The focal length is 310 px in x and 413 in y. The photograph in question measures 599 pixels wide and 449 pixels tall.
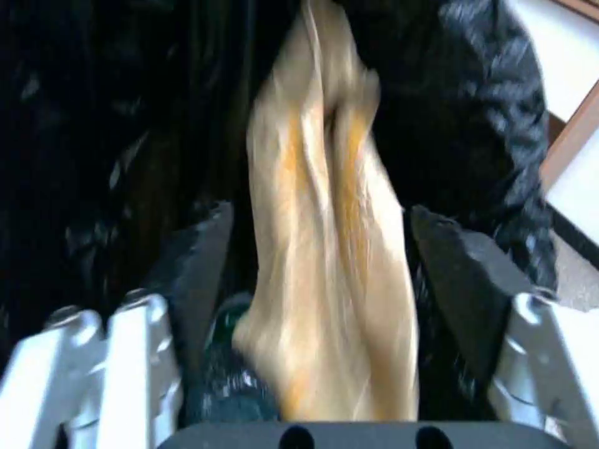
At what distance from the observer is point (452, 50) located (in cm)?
14.5

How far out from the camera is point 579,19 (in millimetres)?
667

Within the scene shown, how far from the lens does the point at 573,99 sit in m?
0.69

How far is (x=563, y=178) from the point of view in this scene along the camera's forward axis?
979 millimetres

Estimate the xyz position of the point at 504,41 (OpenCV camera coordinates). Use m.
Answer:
(0.088, -0.060, 0.130)

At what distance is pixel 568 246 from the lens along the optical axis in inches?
38.32

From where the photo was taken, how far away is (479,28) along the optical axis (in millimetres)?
136

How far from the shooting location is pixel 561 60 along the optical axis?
70.1 centimetres

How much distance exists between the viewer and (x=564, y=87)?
2.303ft

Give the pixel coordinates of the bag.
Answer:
(331, 262)
